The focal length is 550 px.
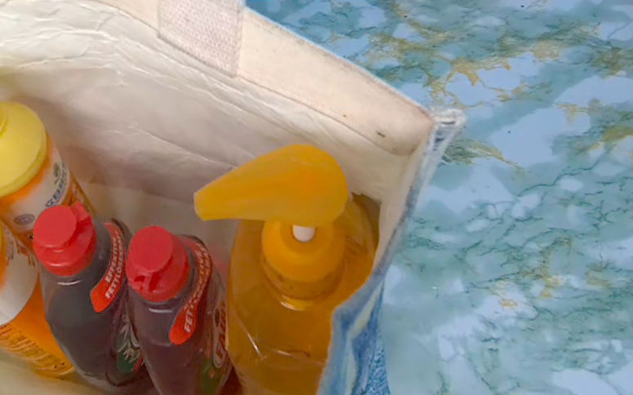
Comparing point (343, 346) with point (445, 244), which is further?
point (445, 244)

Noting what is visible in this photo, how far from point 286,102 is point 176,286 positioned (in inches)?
4.05

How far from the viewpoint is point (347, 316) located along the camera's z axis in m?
0.171

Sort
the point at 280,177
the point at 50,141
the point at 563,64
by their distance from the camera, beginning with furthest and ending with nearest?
1. the point at 563,64
2. the point at 50,141
3. the point at 280,177

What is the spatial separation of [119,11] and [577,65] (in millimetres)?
499

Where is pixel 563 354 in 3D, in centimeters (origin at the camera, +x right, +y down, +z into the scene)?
(17.1, 10.2, 46.5)

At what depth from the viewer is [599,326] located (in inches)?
18.82

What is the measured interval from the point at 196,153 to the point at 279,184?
0.434 ft

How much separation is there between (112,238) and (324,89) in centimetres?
16.1

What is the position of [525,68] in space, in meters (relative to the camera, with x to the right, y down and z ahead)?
(0.197, -0.122, 0.581)

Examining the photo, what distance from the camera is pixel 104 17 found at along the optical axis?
0.221 m

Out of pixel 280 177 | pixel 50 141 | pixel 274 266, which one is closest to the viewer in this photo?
pixel 280 177

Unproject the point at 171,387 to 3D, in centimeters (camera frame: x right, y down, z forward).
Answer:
(-8.4, 10.0, 31.7)

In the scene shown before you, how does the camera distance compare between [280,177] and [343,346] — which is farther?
[280,177]

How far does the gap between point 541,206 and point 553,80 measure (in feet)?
0.435

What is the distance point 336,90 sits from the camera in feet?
0.649

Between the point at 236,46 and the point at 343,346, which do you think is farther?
the point at 236,46

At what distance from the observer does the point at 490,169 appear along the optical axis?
1.733 ft

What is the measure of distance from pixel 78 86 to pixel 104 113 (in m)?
0.028

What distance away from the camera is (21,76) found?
0.263 meters

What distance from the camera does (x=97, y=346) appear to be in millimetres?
306

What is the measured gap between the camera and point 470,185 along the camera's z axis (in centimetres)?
51.9

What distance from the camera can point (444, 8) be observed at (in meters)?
0.610
